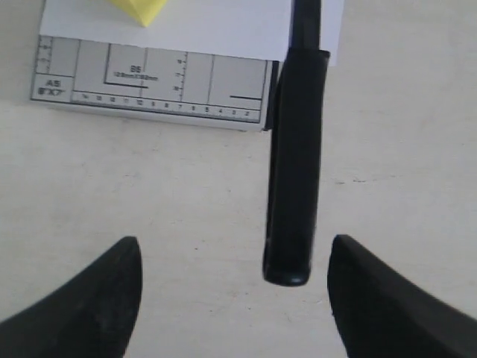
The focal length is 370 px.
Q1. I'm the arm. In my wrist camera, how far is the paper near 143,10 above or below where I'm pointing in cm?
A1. up by 8.1 cm

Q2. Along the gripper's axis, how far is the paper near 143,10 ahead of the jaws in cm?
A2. 17.6 cm

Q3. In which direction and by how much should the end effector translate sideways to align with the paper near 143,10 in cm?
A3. left by 6.3 cm

